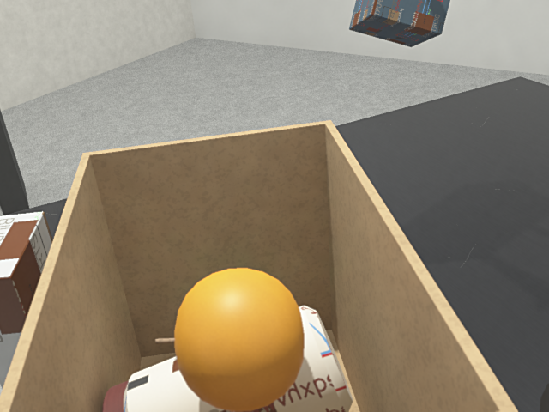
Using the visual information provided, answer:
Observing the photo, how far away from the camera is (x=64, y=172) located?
2694 millimetres

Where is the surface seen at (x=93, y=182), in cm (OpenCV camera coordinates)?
(-14.2, -1.9, 44.7)

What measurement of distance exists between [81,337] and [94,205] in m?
0.123

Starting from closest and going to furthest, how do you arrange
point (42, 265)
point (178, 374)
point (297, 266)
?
point (178, 374) < point (42, 265) < point (297, 266)

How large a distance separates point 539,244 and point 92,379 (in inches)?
20.76

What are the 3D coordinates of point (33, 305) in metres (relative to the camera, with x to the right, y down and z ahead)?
(-0.123, 0.051, 0.289)

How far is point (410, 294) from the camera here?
1.002ft

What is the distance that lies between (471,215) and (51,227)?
1.833 ft

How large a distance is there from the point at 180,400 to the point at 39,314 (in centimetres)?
10.7

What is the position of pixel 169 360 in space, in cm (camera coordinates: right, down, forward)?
(-6.9, 10.1, 37.5)

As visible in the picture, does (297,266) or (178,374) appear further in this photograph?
(297,266)

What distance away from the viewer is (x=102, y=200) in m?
0.469

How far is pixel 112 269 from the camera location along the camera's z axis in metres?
0.478

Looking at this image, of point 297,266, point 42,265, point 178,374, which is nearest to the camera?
point 178,374

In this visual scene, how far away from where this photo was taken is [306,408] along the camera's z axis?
342 mm

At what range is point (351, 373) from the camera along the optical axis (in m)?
0.502

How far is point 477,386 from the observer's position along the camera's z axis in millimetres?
235

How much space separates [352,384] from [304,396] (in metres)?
0.178

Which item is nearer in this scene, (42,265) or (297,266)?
(42,265)

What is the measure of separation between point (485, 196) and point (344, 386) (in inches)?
19.93

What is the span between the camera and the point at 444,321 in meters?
0.261

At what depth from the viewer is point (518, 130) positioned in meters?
0.950
